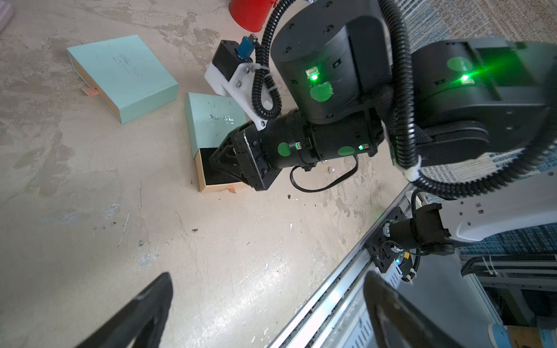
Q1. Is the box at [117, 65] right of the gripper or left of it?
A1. Left.

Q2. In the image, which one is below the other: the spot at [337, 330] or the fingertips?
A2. The spot at [337, 330].

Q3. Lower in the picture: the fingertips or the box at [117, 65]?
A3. The fingertips.

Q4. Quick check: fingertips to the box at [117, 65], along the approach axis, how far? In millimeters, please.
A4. 210 mm.

